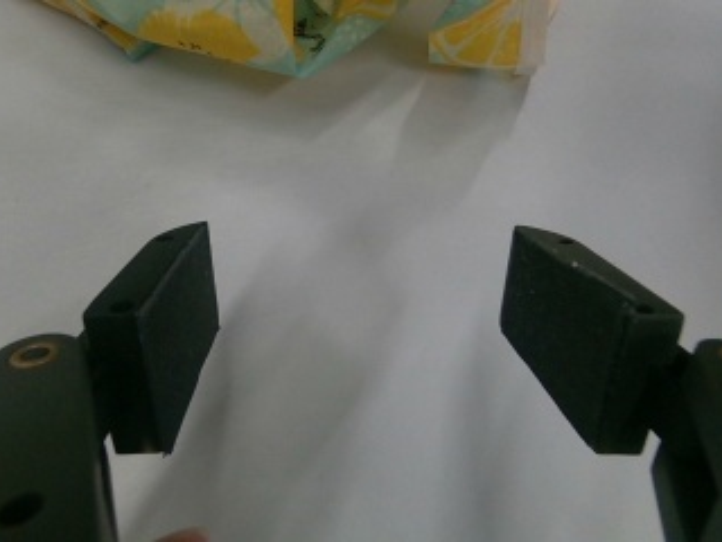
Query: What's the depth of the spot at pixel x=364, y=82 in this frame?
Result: Looks like 6.8 inches.
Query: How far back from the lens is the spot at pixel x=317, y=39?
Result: The spot at pixel x=317, y=39 sits about 5.7 inches away.
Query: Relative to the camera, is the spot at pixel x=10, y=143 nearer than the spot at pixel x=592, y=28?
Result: yes
